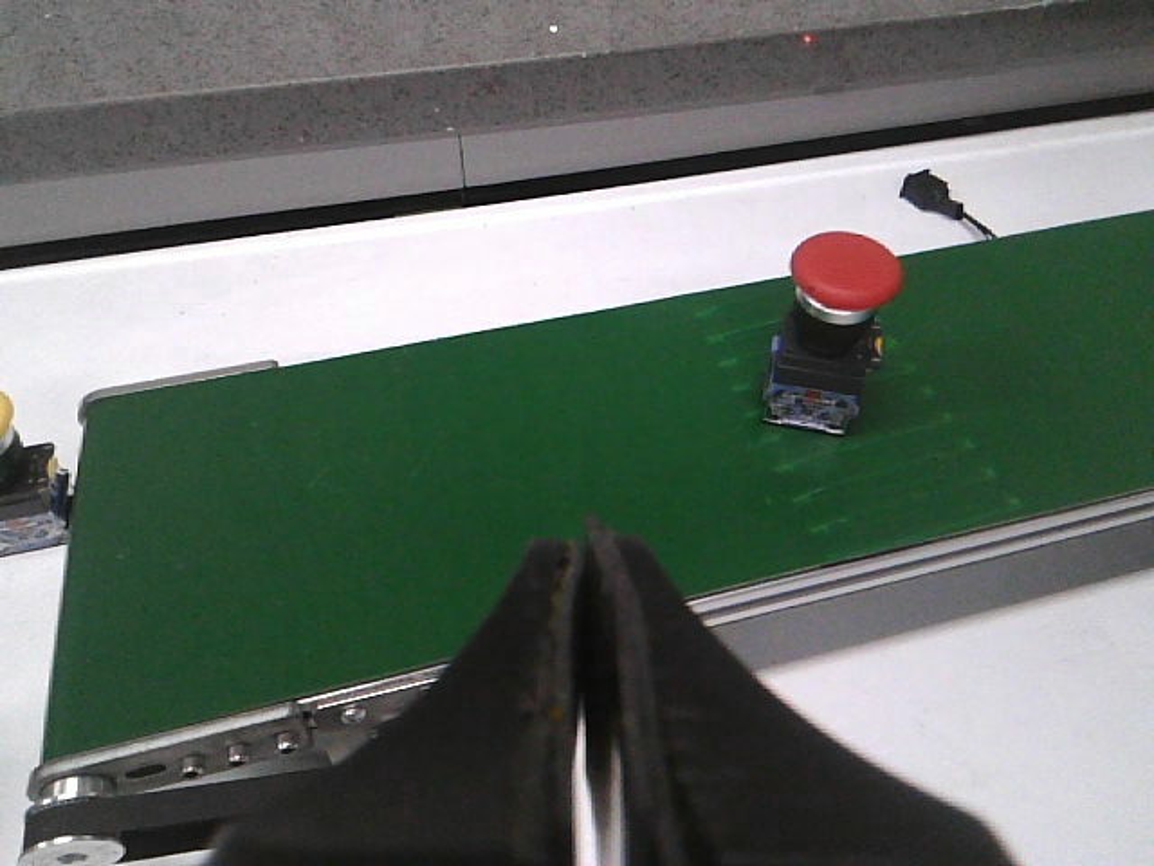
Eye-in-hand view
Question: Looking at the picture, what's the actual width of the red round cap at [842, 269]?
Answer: Around 3.7 cm

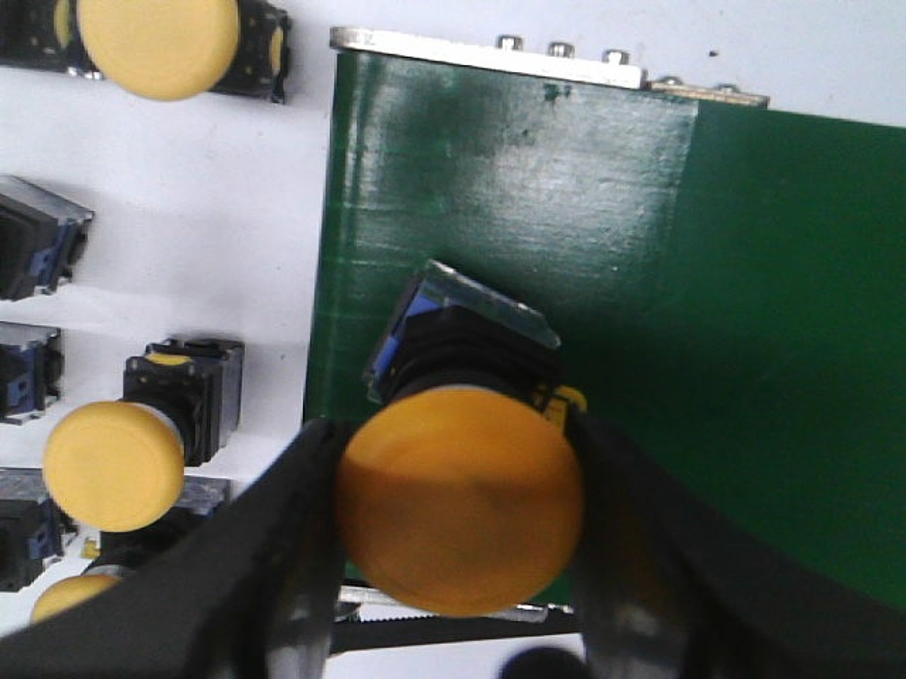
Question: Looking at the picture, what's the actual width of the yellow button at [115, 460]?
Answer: Around 3.8 cm

